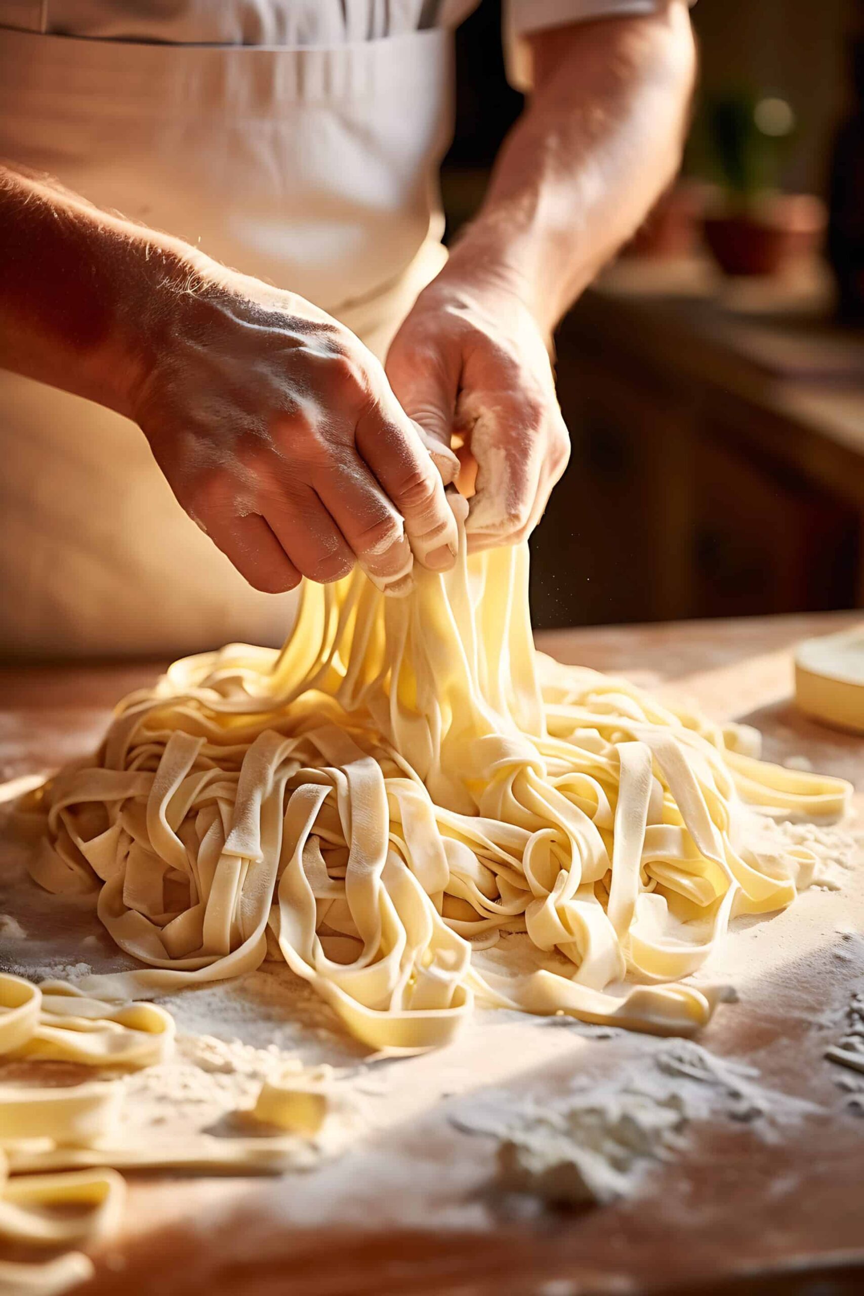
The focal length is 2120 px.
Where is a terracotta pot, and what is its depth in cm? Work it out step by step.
Location: (766, 234)
Edge pixels: (710, 248), (825, 218)
Span in the image = sqrt((825 - 710)**2 + (248 - 218)**2) = 119 px
True span ~ 13.4 cm
Depth = focal length * true span / span in the image = 2120 * 13.4 / 119 = 238.7 cm
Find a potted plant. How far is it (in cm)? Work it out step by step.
Location: (754, 190)
Edge pixels: (739, 92), (770, 274)
Span in the image = sqrt((770 - 739)**2 + (274 - 92)**2) = 185 px
True span ~ 20.4 cm
Depth = focal length * true span / span in the image = 2120 * 20.4 / 185 = 233.8 cm
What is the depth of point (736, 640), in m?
1.267
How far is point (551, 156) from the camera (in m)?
1.156
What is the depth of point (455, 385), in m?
1.007
